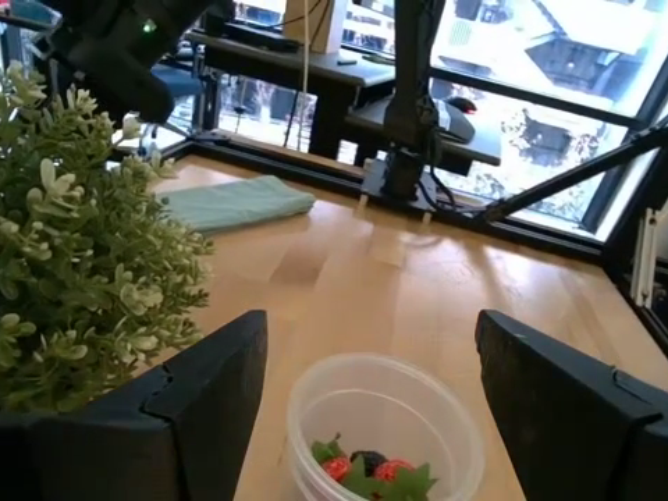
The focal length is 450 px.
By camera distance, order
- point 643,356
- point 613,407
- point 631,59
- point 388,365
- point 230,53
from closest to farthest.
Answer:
1. point 613,407
2. point 388,365
3. point 643,356
4. point 230,53
5. point 631,59

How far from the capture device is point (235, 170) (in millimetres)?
752

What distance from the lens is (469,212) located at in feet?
2.463

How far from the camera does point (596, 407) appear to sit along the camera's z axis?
0.063m

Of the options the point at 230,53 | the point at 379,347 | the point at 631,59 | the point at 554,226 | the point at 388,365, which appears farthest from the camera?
the point at 631,59

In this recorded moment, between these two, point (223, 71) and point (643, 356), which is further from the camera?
point (223, 71)

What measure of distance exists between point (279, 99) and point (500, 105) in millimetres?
1544

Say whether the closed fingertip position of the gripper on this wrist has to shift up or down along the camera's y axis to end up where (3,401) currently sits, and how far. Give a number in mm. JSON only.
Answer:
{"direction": "down", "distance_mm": 35}

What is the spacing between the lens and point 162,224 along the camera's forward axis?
202 mm

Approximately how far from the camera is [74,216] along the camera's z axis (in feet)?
0.577

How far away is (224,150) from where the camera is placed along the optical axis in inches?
30.71

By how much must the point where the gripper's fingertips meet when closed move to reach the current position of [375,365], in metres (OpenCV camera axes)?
(0.016, 0.052, 0.175)

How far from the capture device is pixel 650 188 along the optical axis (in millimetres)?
672

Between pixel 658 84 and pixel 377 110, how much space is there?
3.019 metres

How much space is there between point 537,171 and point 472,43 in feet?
3.382

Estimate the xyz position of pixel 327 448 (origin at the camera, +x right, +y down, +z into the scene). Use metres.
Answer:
(-0.004, 0.123, 0.277)

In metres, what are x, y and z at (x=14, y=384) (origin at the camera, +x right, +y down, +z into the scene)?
(-0.118, 0.049, 0.163)

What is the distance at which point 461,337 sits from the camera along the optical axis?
1.557ft

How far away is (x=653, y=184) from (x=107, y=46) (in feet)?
2.393

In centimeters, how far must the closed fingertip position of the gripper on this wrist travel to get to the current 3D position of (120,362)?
13.7

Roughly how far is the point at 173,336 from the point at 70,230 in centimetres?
6.4

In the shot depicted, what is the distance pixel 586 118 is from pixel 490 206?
2.953 m

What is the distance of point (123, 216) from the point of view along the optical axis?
0.680 feet

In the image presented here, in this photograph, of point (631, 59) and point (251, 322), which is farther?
point (631, 59)

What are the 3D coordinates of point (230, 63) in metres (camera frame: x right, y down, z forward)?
(-0.248, -0.447, 1.076)

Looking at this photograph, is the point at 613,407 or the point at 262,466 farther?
the point at 262,466

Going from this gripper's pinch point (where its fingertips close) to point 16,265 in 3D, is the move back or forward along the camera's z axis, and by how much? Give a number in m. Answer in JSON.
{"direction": "forward", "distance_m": 0.053}
